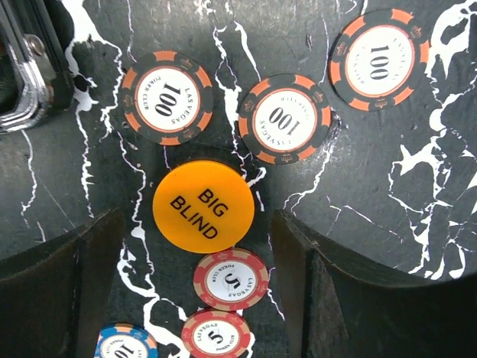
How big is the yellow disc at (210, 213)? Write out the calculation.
True size ≈ 4.8 cm
Opposite edges: (169, 172), (238, 241)
Size in the image = √((238 − 169)² + (241 − 172)²) = 98 px
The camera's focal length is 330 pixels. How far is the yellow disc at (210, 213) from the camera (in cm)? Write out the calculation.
Distance = focal length × true size / size in the image = 330 × 4.8 / 98 = 16.2 cm
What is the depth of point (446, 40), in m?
0.13
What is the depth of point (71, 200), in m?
0.16
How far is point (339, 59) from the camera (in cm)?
13.5
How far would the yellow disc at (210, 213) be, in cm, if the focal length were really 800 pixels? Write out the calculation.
Distance = focal length × true size / size in the image = 800 × 4.8 / 98 = 39.2 cm
